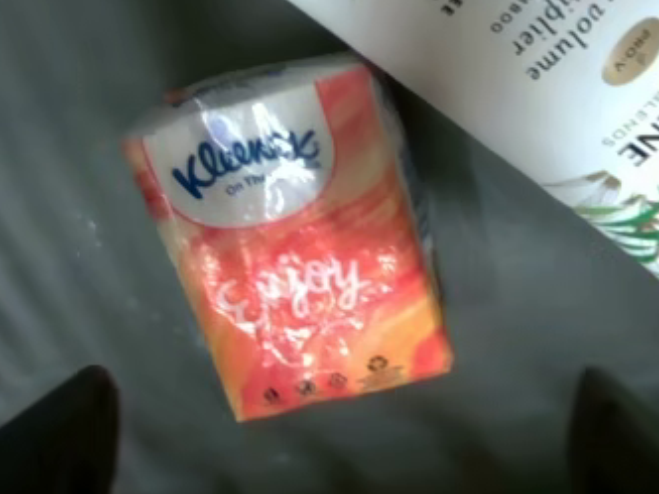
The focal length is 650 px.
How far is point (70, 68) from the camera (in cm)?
15.1
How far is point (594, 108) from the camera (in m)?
0.116
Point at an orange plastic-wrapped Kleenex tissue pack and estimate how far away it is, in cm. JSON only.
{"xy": [266, 157], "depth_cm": 12.9}
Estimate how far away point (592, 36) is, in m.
0.109
